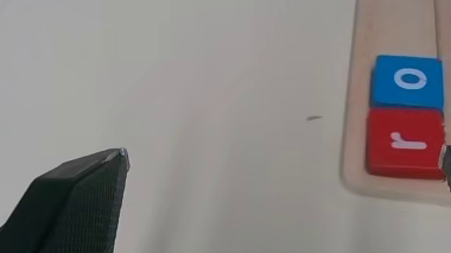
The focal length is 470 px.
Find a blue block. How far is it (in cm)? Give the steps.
Pixel: (406, 81)
Opposite edges: (371, 80), (442, 83)
Size in pixels = sqrt((442 - 371)**2 + (83 - 80)**2) = 71 px
Real size ~ 3.0 cm
Distance = focal length * real size / size in pixels = 470 * 3.0 / 71 = 19.9 cm
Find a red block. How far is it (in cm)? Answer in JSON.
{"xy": [406, 138], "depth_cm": 18.3}
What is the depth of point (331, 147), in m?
0.197
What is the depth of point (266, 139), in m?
0.204
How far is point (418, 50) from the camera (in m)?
0.223
